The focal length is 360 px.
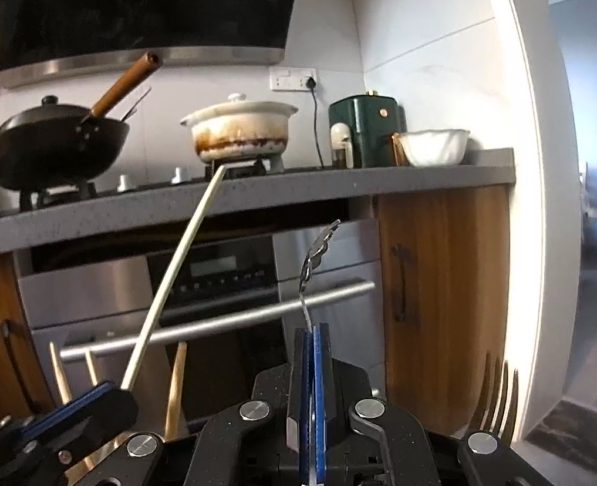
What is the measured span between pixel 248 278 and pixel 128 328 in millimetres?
196

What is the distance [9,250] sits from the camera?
1.182ft

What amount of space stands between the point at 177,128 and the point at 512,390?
4.087 ft

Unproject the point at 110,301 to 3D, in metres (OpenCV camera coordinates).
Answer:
(-0.263, 0.081, 0.454)

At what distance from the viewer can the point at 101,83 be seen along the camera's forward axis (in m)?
0.886

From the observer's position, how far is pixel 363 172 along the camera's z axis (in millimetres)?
580

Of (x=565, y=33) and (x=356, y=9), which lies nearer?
(x=356, y=9)

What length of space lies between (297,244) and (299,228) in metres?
0.058

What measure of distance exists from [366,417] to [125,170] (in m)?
1.052

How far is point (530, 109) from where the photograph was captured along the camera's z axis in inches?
26.95

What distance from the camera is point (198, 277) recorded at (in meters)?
0.509

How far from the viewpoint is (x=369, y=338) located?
64.7 centimetres

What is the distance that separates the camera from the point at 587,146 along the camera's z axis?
2.408 metres

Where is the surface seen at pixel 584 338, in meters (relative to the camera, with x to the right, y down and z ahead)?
(1.357, 0.451, 1.276)

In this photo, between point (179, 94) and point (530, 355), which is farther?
point (179, 94)

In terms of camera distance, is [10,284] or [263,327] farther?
[263,327]

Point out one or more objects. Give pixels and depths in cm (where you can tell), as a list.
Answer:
- white bowl (433,147): 81.1 cm
- black wok (54,144): 52.3 cm
- stained white pot (242,126): 72.1 cm
- metal spoon (319,250)
- thin pale stick (171,277)
- grey counter (313,191): 54.3 cm

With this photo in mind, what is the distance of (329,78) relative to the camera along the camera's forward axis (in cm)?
118.7
